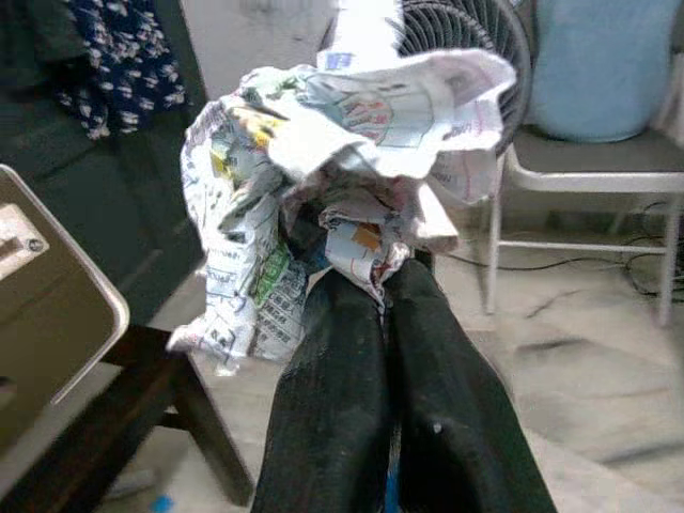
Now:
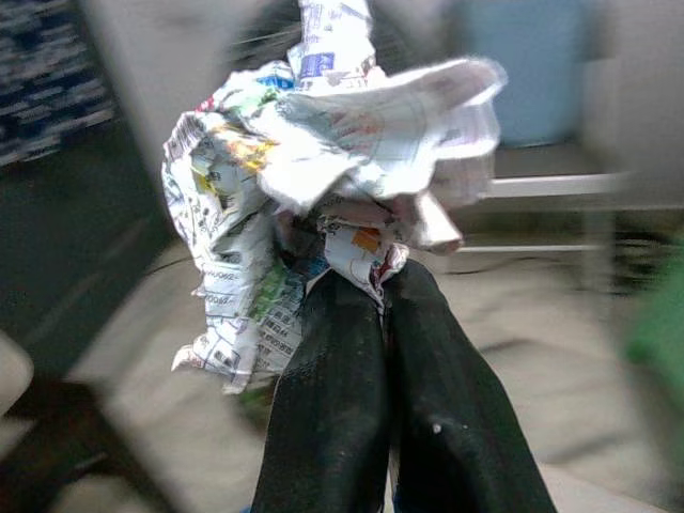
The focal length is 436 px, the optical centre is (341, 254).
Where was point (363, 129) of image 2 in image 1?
moved
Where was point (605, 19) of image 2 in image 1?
out of view
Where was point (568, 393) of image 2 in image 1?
[625, 397]
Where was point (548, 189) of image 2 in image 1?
[618, 186]
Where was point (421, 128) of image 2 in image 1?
moved
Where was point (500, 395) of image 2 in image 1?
on the gripper
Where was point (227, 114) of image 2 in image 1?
on the gripper
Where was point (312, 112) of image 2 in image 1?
moved
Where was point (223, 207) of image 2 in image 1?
moved
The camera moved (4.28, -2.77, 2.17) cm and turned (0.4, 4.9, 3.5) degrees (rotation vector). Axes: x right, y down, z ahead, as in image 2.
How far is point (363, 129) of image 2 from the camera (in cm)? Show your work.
Same point in image 1: it moved, so can't triangulate
Estimated depth ~ 7.2 cm
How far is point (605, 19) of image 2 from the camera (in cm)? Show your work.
Same point in image 1: out of view, so can't triangulate
Estimated depth ~ 100.4 cm
